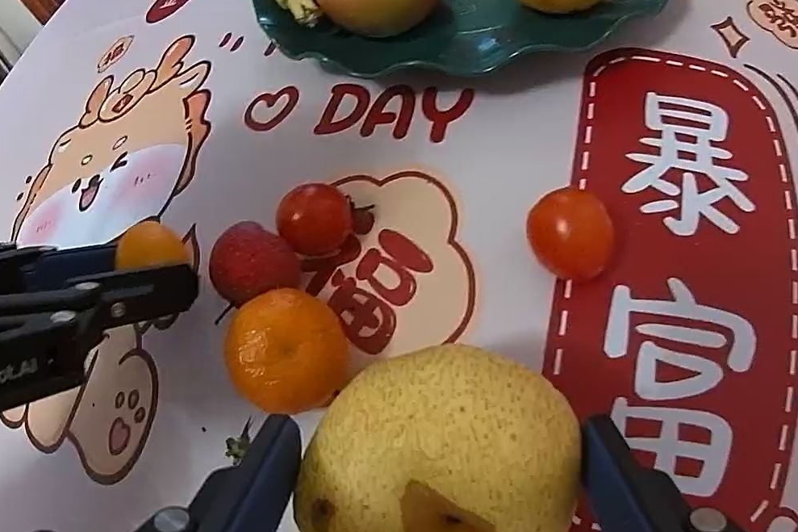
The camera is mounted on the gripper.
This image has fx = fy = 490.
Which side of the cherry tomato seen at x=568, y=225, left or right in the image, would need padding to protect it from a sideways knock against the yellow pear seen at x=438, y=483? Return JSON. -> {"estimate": "left"}
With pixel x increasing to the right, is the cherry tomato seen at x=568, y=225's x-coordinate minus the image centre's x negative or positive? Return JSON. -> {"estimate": "positive"}
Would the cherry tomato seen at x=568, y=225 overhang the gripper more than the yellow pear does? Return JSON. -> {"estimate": "no"}
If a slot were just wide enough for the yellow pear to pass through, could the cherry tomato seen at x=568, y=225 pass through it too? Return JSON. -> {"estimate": "yes"}
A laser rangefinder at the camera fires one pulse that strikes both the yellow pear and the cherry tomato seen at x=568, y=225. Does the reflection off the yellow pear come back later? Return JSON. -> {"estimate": "no"}
